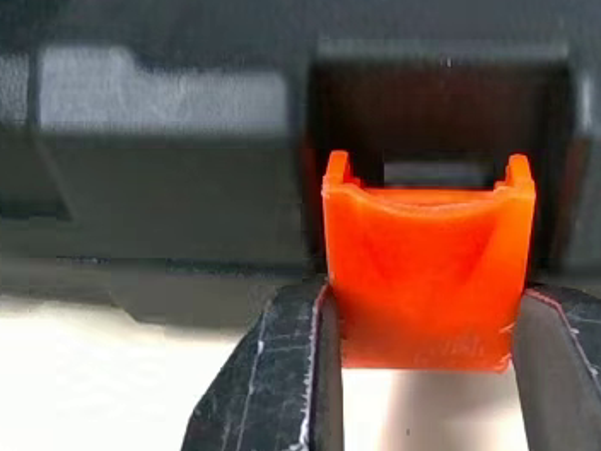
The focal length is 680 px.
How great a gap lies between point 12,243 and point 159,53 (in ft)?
0.139

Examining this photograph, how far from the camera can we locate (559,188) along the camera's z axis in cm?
9.2

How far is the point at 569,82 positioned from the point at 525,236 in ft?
0.072

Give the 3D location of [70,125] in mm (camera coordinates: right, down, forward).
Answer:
(-30, -13, 95)

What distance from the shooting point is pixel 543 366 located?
0.088m

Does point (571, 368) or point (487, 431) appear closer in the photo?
point (571, 368)

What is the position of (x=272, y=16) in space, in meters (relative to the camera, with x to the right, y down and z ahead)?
(-0.004, -0.030, 0.101)

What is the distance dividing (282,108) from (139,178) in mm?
24

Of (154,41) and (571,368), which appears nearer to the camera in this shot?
(571,368)

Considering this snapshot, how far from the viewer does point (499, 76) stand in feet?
0.296

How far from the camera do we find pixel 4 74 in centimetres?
10.1

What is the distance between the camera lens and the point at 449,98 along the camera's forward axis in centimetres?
9.3

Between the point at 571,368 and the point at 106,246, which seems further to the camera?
the point at 106,246

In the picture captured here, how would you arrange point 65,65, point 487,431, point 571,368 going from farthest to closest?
point 487,431, point 65,65, point 571,368

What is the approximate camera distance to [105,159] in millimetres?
98

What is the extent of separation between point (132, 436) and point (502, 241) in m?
0.082

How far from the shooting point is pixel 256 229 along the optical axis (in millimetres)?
101

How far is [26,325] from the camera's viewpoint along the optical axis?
0.152 metres

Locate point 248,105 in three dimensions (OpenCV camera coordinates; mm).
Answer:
(-7, -15, 91)

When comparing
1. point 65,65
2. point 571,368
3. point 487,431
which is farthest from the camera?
point 487,431

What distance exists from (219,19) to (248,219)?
0.029m

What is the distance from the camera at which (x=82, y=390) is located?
0.141m

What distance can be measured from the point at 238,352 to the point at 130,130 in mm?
33
